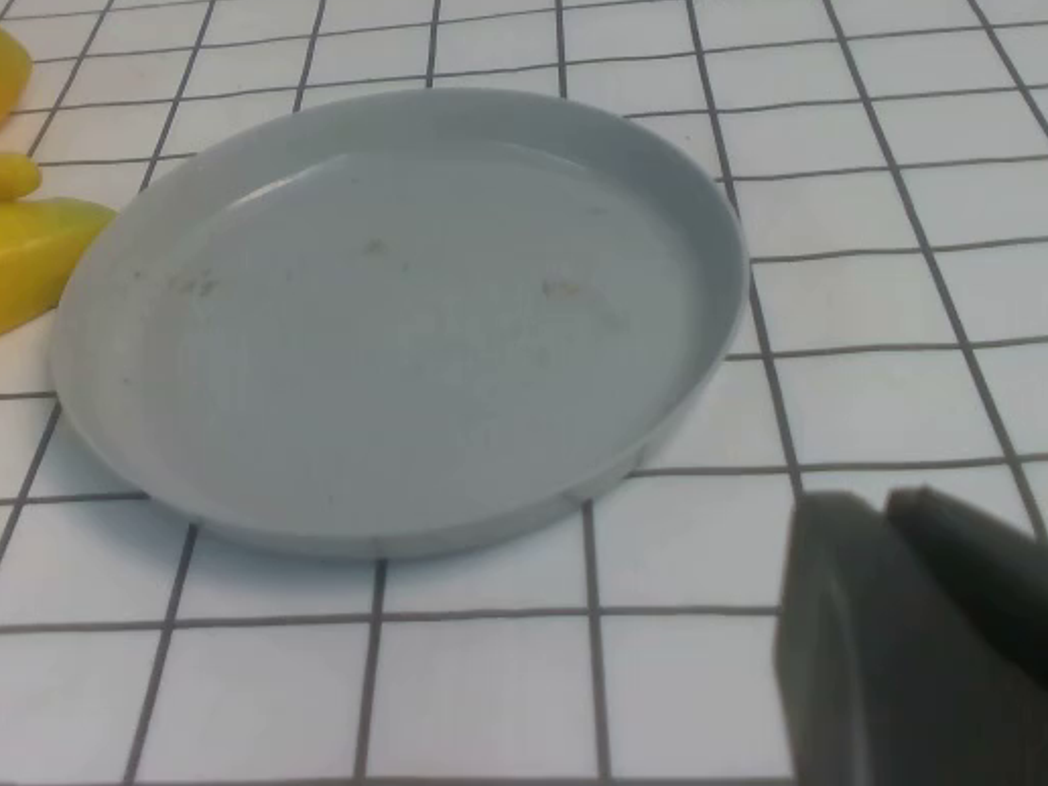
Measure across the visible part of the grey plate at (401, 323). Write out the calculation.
True span ≈ 18.2 cm
Edges: (57, 322), (736, 322)
Span in pixels = 736 - 57 = 679 px
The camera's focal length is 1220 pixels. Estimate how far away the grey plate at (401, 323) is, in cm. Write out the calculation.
Depth = focal length * true span / span in pixels = 1220 * 18.2 / 679 = 32.7 cm
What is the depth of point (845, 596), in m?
0.097
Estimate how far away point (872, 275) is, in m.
0.335
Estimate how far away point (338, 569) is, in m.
0.282
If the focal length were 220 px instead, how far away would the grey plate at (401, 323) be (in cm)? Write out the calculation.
Depth = focal length * true span / span in pixels = 220 * 18.2 / 679 = 5.9 cm
